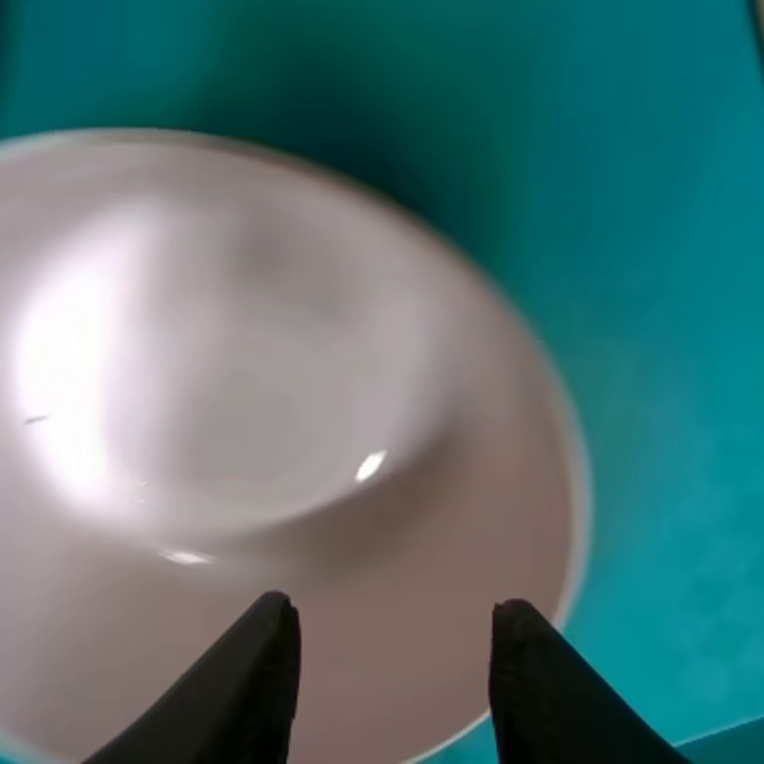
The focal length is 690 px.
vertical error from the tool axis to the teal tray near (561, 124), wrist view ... 60 mm up
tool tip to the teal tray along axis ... 59 mm
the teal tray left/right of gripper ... Right
